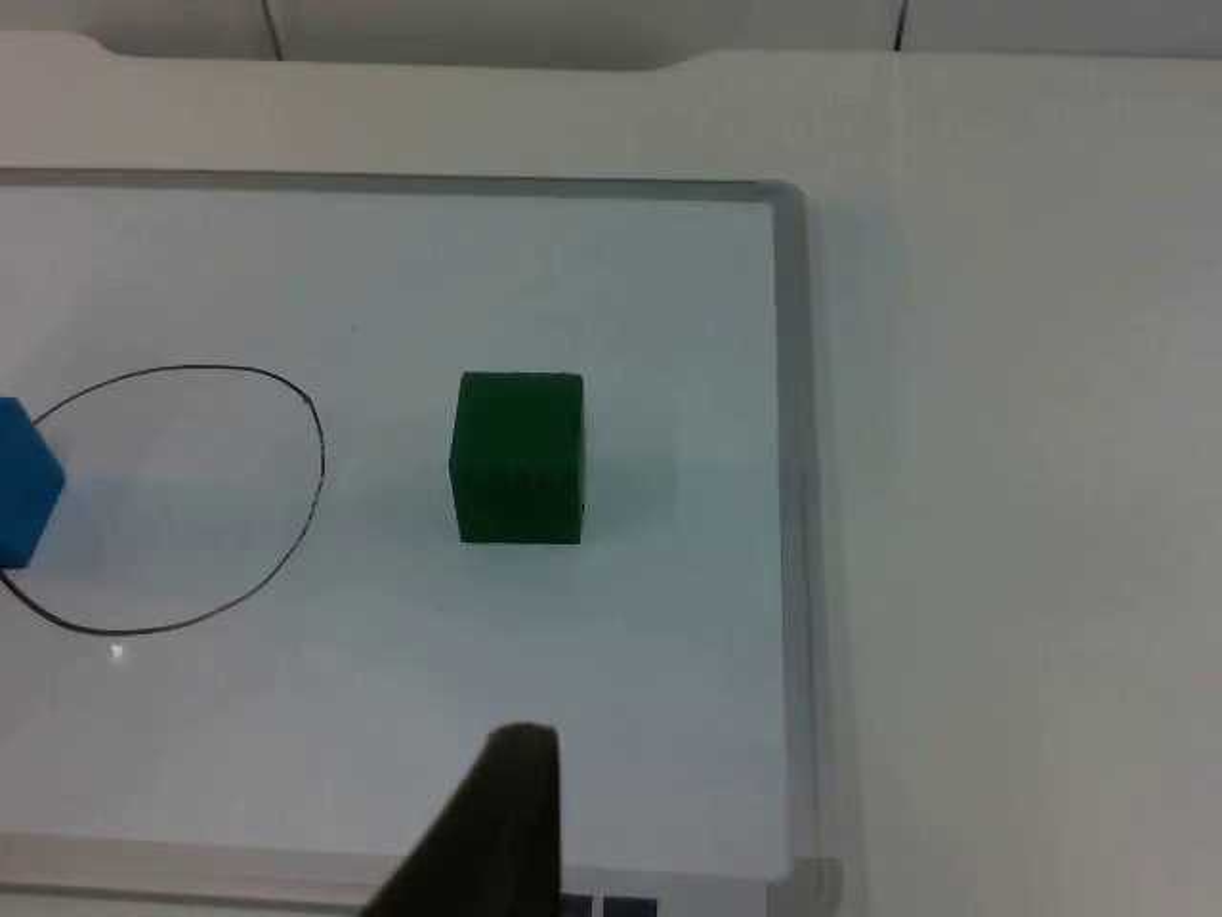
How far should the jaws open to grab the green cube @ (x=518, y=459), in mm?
about 50 mm

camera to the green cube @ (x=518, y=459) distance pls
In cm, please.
about 43.5 cm

